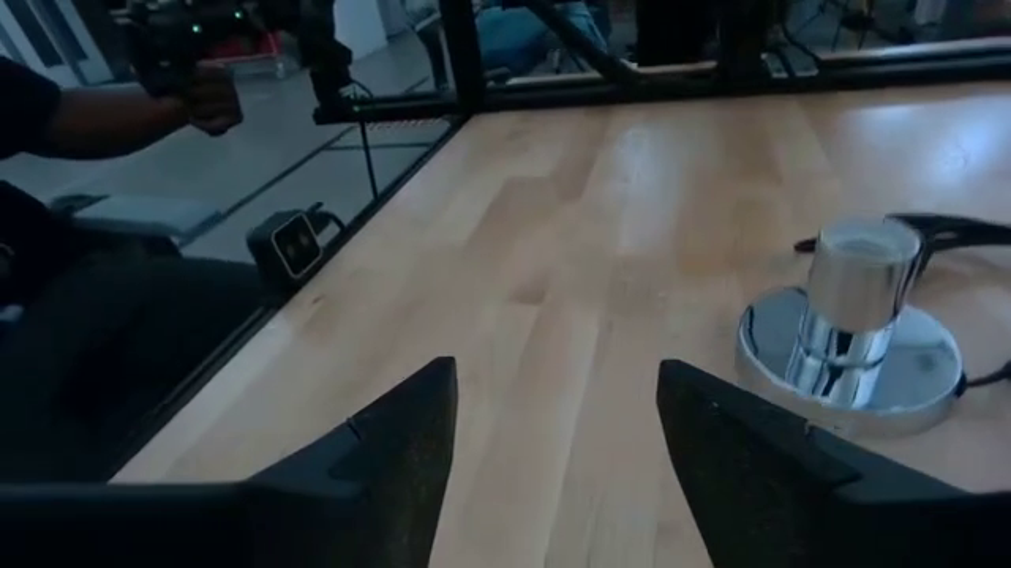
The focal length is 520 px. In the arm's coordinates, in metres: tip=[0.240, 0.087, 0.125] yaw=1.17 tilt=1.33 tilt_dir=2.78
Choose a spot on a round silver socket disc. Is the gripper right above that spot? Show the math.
Round silver socket disc: pixel (918, 385)
Where the gripper would land: below the picture
Gap right in the picture ≈ 0.160 m
Gap up in the picture ≈ 0.089 m
Picture right, in the arm's axes = (cos(yaw), sin(yaw)) = (cos(1.17), sin(1.17)) = (0.390, 0.921)
Picture up, in the arm's axes = (-sin(yaw), cos(yaw)) = (-0.921, 0.390)
Move = gap right · picture right + gap up · picture up = 0.160 · (0.390, 0.921) + 0.089 · (-0.921, 0.390) = (-0.020, 0.182) m
Goal = tip + move = (0.240, 0.087) + (-0.020, 0.182) = (0.220, 0.269) m
Distance to move = √((-0.020)² + 0.182²) = 0.183 m
Lined up (within 0.02 m)? 0.183 ≥ 0.02, so no
